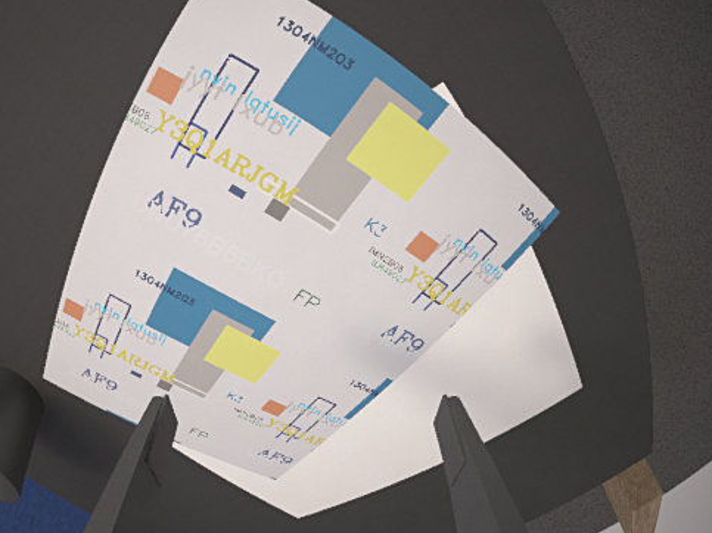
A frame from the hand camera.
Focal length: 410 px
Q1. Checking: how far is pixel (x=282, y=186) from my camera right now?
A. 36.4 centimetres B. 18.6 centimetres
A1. B.

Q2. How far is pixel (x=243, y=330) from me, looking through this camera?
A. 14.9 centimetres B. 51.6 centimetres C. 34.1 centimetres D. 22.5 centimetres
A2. D.

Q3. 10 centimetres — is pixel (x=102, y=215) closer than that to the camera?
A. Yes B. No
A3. B.

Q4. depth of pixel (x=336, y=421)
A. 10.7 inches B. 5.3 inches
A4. A.

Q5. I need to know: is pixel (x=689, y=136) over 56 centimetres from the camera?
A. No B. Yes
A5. B.

